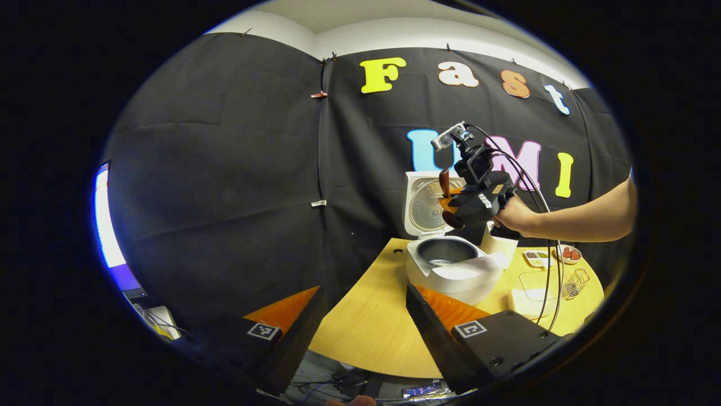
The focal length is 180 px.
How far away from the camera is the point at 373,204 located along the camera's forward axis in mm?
1015

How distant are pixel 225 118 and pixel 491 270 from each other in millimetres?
1000

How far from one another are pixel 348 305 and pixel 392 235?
61.6cm

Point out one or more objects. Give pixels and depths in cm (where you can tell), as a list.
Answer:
- open pot [445, 250]: 59.8 cm
- rice cooker [454, 271]: 36.9 cm
- round wooden table [365, 326]: 37.9 cm
- wire rack [578, 281]

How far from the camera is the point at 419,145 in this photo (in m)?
0.844

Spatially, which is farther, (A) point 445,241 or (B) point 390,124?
(B) point 390,124

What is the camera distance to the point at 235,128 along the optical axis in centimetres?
49.8

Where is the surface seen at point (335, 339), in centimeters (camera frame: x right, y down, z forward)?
(-6.5, 37.6, 33.1)

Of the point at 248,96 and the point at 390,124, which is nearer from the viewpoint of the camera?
the point at 248,96

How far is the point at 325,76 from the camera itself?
2.809ft

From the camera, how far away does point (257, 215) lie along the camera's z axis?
64.6cm

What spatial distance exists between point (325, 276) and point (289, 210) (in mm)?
563

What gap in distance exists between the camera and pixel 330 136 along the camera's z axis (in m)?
0.957

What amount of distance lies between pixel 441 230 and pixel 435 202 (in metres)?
0.138

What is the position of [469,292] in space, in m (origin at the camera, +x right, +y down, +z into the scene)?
(0.282, 0.255, 0.359)

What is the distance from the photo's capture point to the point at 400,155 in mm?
893

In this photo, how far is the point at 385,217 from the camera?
39.84 inches

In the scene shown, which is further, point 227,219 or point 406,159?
point 406,159
